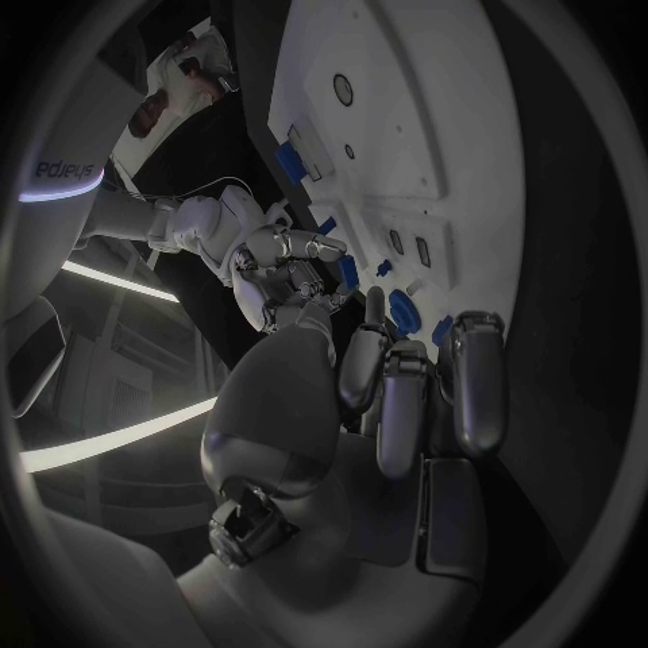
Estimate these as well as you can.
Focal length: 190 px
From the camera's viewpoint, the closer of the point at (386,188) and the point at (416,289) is the point at (386,188).
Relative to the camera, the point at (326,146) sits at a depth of 184 millimetres.
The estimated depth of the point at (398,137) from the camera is 87 millimetres.
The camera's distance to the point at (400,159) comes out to 100 millimetres.
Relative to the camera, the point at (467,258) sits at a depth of 106 millimetres.
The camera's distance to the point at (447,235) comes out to 108 millimetres.
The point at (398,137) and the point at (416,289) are 131 millimetres apart.
